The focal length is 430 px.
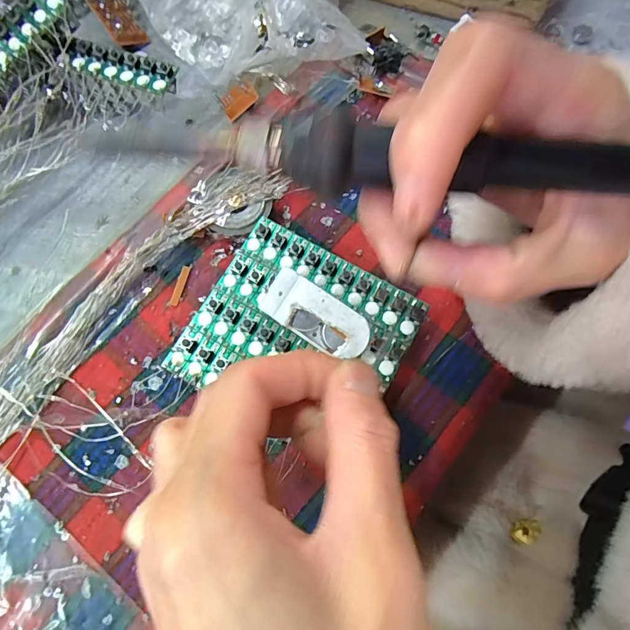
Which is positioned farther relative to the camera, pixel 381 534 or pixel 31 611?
pixel 31 611

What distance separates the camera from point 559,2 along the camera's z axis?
0.938 ft

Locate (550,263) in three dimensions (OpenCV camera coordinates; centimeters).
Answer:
(6.6, -1.5, 12.0)

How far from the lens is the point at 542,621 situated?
0.217 m

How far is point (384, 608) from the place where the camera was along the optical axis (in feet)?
0.265

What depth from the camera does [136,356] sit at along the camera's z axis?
0.211 meters

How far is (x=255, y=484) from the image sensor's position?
96mm

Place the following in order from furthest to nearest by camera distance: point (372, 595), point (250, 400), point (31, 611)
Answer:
point (31, 611)
point (250, 400)
point (372, 595)

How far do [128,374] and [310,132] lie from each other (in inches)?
6.14

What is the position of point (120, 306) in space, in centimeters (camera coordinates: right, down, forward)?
(-9.9, -0.5, 21.9)

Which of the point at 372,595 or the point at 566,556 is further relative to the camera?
the point at 566,556

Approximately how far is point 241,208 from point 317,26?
0.109 m

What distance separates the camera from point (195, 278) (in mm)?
223

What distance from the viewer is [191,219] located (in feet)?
0.718

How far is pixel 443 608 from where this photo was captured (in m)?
0.244

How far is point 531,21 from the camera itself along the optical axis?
0.259 meters

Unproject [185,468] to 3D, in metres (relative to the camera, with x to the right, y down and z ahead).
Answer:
(-0.028, 0.034, 0.094)

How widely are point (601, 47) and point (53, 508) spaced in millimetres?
406

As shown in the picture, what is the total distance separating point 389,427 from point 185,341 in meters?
0.118

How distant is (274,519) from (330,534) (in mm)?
12

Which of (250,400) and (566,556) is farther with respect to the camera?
(566,556)

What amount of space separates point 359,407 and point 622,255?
8.9 cm

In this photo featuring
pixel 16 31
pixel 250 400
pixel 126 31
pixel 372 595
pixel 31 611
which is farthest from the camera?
pixel 126 31
